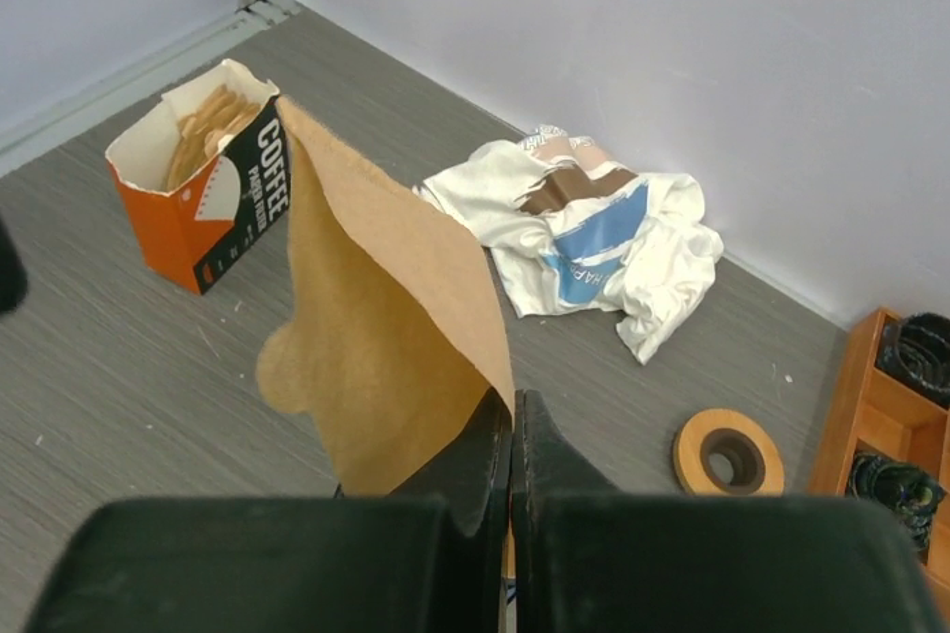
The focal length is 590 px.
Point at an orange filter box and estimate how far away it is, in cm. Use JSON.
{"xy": [209, 135], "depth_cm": 45.1}
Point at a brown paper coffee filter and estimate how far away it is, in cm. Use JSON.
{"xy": [386, 356], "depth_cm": 14.2}
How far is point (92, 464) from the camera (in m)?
0.418
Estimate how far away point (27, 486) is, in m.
0.403
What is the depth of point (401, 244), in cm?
12.7
